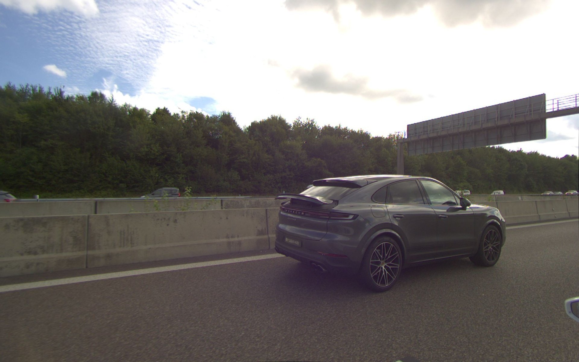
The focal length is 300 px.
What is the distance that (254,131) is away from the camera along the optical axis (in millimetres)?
63322

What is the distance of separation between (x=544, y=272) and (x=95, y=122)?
5306cm

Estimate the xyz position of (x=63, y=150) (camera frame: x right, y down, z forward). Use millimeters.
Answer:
(-32480, -4445, 42175)

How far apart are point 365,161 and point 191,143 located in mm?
40088

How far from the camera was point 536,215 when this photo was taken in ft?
46.1

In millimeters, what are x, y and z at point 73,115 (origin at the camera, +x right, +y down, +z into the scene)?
(-31892, -9410, 43375)

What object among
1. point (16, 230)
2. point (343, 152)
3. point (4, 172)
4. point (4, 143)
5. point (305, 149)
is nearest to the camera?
point (16, 230)

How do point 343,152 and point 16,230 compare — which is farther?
point 343,152

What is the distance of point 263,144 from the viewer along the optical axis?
198 ft

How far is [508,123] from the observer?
29.5 m

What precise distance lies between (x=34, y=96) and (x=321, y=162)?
169 ft

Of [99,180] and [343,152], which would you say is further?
[343,152]

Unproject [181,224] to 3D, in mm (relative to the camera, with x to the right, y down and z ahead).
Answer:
(-1127, 400, 3020)

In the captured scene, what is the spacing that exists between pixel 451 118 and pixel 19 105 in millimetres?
58765

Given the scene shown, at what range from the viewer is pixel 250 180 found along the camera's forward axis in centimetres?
5286

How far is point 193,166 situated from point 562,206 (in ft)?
150

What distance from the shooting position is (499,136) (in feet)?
98.8

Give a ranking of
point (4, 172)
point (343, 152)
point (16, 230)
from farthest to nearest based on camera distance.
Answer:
point (343, 152) > point (4, 172) > point (16, 230)

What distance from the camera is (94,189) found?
136 ft

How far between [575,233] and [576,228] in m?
1.45

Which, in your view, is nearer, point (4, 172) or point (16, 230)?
point (16, 230)

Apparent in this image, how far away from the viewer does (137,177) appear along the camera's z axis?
143 ft

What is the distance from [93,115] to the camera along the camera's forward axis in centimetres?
4457
